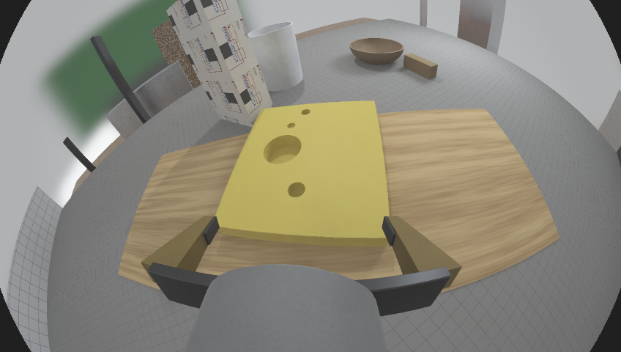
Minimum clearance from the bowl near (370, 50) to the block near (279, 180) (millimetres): 170
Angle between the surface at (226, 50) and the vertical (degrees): 0
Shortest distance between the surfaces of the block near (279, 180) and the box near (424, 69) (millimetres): 181
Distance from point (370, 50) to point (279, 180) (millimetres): 440
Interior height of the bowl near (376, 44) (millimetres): 36
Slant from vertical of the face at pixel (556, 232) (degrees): 87
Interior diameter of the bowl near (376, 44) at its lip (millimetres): 122
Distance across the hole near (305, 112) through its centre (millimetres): 14
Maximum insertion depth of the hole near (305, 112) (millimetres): 8
